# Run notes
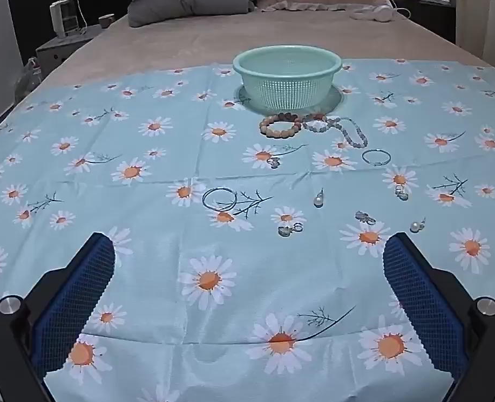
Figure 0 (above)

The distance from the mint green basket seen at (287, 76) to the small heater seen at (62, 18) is 165.9 centimetres.
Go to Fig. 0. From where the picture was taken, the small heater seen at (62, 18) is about 145.2 centimetres away.
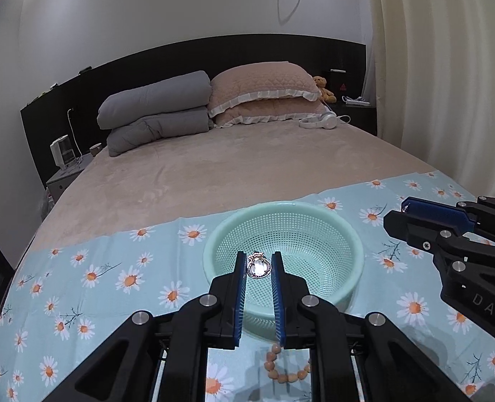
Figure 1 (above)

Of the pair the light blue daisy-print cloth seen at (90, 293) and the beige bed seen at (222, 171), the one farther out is the beige bed.
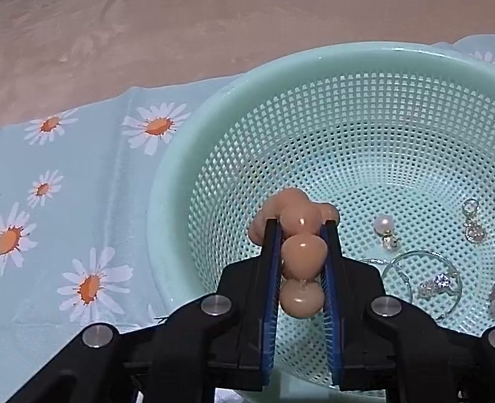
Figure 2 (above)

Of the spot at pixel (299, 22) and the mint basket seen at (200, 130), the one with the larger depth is the spot at pixel (299, 22).
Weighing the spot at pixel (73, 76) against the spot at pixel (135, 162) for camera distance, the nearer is the spot at pixel (135, 162).
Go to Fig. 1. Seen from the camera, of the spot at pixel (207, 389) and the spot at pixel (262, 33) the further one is the spot at pixel (262, 33).
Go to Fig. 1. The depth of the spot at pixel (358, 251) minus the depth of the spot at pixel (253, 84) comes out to -84.5 centimetres.
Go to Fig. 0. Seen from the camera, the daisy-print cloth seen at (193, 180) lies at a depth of 45.9 centimetres.
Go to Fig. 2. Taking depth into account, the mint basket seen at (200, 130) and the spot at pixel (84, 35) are 41.8 centimetres apart.
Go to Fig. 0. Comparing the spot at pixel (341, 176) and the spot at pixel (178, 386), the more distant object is the spot at pixel (341, 176).
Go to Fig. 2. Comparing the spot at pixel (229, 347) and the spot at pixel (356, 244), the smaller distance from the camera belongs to the spot at pixel (229, 347).
